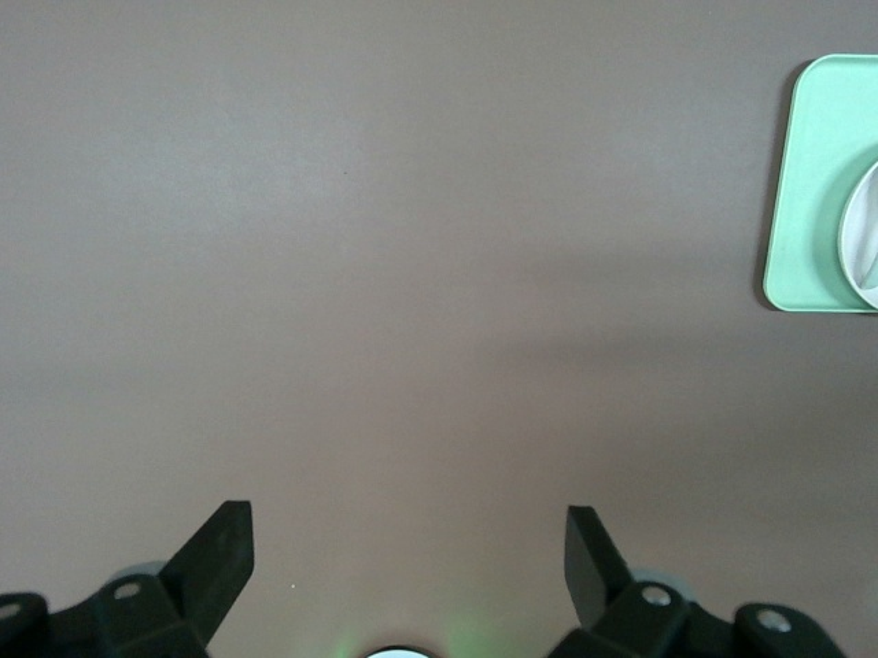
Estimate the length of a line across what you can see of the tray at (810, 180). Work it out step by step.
Real size ≈ 26.6 cm
Edge pixels: (819, 310), (824, 58)
Size in pixels = √((824 - 819)² + (310 - 58)²) = 252 px
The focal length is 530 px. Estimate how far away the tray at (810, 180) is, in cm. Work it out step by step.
Depth = focal length × real size / size in pixels = 530 × 26.6 / 252 = 55.9 cm
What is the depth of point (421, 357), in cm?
60.8
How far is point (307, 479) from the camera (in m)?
0.639
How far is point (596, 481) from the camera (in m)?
0.648
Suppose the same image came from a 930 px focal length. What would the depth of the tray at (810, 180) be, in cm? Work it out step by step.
Depth = focal length × real size / size in pixels = 930 × 26.6 / 252 = 98.2 cm
